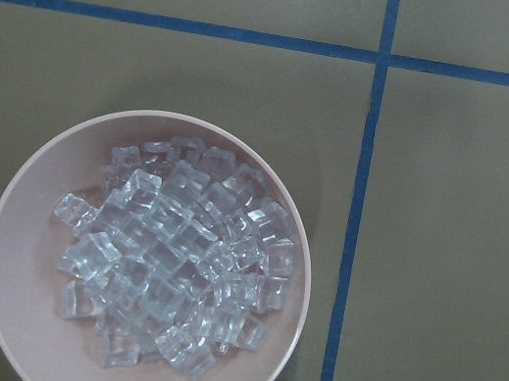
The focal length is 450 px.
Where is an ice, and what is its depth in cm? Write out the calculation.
Pixel: (75, 212)
Edge pixels: (60, 201), (90, 226)
Span in the image = sqrt((90 - 60)^2 + (226 - 201)^2) = 39 px
Real span: about 2.8 cm
Depth = focal length * real span / span in the image = 450 * 2.8 / 39 = 32.3 cm
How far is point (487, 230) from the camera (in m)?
0.370
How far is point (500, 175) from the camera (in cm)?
36.9
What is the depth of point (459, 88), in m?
0.369
